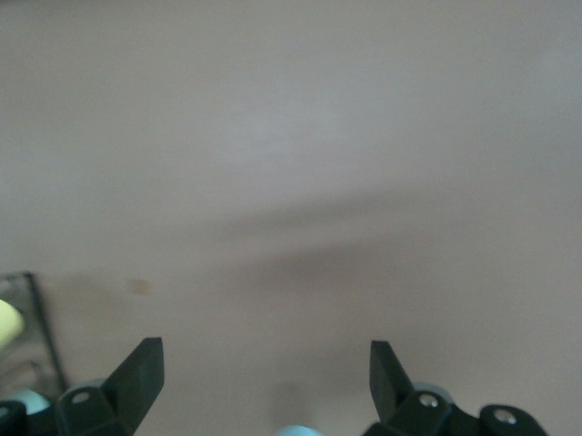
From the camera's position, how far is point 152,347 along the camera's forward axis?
0.137 meters

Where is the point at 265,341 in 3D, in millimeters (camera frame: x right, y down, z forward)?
(-43, 192, 549)

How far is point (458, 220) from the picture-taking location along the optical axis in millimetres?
516

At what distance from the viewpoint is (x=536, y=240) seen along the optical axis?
1.701 ft

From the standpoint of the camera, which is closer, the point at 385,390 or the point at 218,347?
the point at 385,390

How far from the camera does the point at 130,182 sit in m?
0.515

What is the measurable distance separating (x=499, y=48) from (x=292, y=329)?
1.643 ft

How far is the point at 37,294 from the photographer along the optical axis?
0.543 metres

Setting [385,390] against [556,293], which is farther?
[556,293]

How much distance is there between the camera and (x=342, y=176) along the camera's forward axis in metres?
0.509

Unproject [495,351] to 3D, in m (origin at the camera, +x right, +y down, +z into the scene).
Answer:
(0.316, 0.206, 0.545)

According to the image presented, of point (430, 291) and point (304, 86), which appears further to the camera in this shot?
point (430, 291)

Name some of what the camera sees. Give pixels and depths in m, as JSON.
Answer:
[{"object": "yellow cup", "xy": [7, 320], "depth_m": 0.502}]

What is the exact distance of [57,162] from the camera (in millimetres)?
511

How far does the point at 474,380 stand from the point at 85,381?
62.4 centimetres

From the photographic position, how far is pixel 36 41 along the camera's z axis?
486 millimetres

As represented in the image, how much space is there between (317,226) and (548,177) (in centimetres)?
34.2

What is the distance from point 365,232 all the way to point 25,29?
0.556 metres
